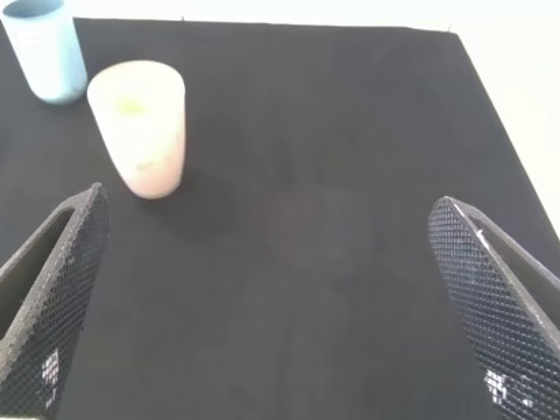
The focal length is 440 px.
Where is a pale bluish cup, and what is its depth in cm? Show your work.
Position in the image: (30, 38)
Edge pixels: (20, 61), (77, 36)
Apparent size = √((77 - 20)² + (61 - 36)²) = 62 px
Physical size ≈ 6.8 cm
Distance from the camera = focal length × physical size / apparent size = 440 × 6.8 / 62 = 48.3 cm
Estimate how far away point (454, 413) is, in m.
0.30
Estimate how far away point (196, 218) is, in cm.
41.1
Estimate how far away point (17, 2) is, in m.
0.47
